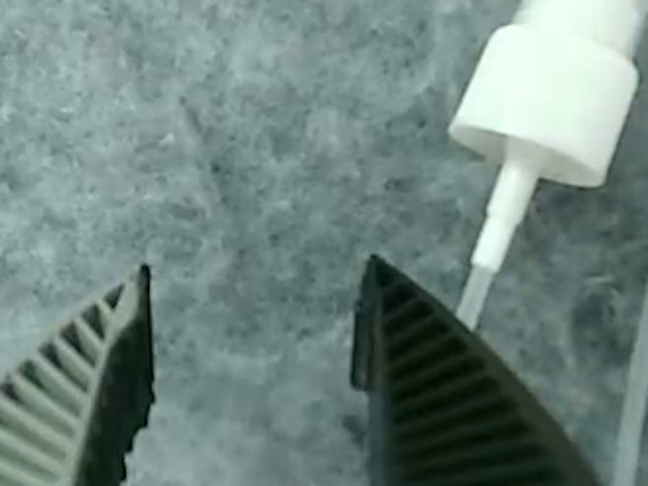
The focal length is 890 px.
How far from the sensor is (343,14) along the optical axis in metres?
0.133

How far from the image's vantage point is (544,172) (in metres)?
0.124

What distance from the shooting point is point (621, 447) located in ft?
0.462

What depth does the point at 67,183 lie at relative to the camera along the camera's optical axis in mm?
132

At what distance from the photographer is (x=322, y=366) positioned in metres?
0.136

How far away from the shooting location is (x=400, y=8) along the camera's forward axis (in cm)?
13.4

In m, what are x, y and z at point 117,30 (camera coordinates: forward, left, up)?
(0.131, 0.031, 0.032)

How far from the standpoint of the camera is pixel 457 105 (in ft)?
0.444

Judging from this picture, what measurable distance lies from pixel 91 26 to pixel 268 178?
0.035 meters

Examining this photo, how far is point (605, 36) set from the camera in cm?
11.9

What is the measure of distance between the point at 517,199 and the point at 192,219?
0.156 ft

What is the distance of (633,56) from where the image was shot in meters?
0.123

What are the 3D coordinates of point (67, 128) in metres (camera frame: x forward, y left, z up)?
(0.132, 0.039, 0.017)

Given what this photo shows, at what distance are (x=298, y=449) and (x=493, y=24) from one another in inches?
2.79

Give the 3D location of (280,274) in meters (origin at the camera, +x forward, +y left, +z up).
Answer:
(0.135, 0.007, -0.005)

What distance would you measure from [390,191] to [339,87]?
1.8 centimetres

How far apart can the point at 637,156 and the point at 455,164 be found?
0.027m

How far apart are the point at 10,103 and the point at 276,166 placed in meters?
0.042
